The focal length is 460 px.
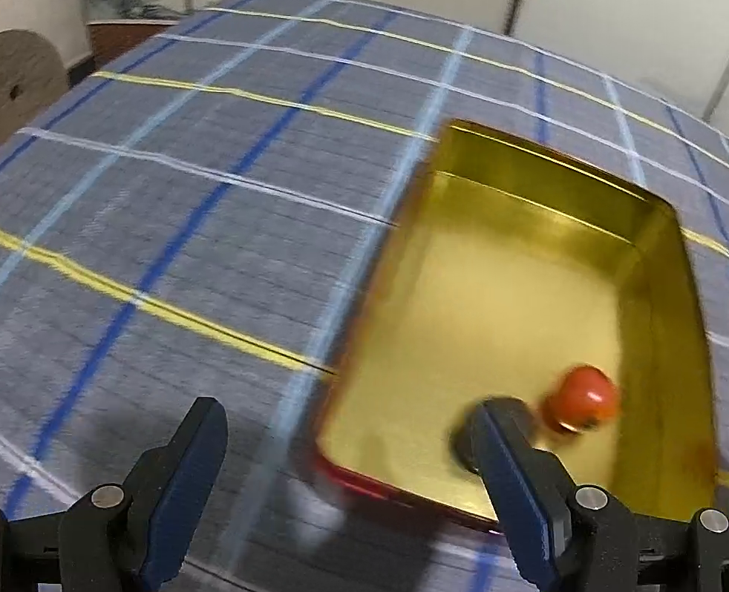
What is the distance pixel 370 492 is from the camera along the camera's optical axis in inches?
5.61

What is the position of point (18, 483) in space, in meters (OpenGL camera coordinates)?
(-0.159, -0.089, -0.153)

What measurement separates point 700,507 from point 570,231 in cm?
20.6

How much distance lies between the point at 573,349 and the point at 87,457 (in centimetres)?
25.6

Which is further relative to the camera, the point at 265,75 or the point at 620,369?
the point at 265,75

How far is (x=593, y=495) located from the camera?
7.4 centimetres

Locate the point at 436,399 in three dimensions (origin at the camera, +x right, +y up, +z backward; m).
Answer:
(0.034, -0.049, -0.210)

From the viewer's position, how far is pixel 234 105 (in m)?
0.346

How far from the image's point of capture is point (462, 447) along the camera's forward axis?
0.197m

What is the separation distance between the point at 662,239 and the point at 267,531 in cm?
29.8

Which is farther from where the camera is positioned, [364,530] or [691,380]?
[691,380]

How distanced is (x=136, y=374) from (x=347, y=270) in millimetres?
126

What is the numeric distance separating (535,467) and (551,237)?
0.236 metres

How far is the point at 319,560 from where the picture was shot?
0.527 feet

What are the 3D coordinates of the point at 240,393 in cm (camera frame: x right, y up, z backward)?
(-5.7, -4.5, -20.1)

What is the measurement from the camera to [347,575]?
0.158m

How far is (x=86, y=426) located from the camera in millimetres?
178

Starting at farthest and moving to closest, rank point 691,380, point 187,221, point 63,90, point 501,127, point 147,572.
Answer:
point 63,90
point 501,127
point 187,221
point 691,380
point 147,572

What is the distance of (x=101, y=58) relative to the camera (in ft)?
4.493

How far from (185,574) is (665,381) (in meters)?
0.264

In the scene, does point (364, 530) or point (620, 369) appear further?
point (620, 369)

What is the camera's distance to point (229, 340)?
21.7 cm

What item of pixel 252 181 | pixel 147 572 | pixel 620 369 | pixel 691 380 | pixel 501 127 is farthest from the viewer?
pixel 501 127
